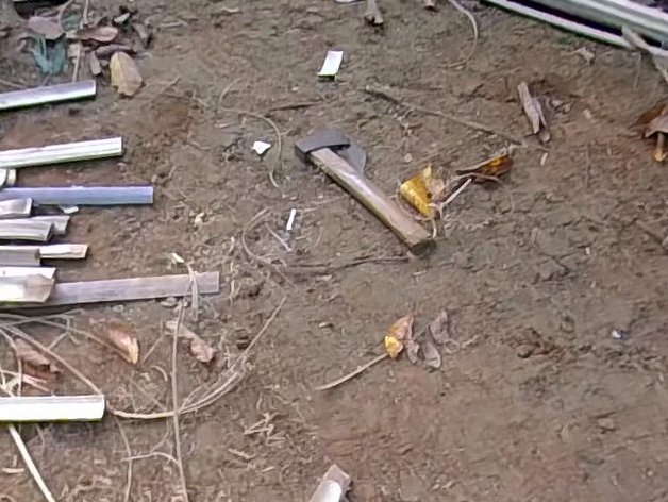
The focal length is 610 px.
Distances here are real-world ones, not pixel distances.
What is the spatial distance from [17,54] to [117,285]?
60.7 centimetres

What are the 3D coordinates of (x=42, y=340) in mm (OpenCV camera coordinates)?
(-373, 115, 779)

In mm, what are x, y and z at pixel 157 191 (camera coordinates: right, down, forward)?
(-270, -91, 934)

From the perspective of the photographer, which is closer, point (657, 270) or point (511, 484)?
point (511, 484)

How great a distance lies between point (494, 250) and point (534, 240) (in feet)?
0.197

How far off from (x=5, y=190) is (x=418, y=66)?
71.6 cm

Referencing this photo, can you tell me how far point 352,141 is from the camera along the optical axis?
3.214ft

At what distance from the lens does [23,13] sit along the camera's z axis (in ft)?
4.087

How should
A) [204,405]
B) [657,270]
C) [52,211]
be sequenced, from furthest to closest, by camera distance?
[52,211]
[657,270]
[204,405]

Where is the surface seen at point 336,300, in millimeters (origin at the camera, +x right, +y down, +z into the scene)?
(3, 65, 797)

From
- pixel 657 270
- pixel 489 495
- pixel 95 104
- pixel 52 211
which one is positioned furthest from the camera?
pixel 95 104

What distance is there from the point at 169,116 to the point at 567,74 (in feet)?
2.260

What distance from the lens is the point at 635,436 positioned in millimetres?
675

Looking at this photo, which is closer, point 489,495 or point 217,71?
point 489,495

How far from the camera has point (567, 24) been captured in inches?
45.83

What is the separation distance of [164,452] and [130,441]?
0.148ft

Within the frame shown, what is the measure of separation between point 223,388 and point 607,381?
456 mm

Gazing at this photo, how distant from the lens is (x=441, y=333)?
0.766 m

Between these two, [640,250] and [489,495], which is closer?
[489,495]

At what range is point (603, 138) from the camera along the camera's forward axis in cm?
95.5

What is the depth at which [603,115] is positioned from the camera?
3.253 feet

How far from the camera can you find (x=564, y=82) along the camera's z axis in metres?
1.050

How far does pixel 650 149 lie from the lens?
934mm
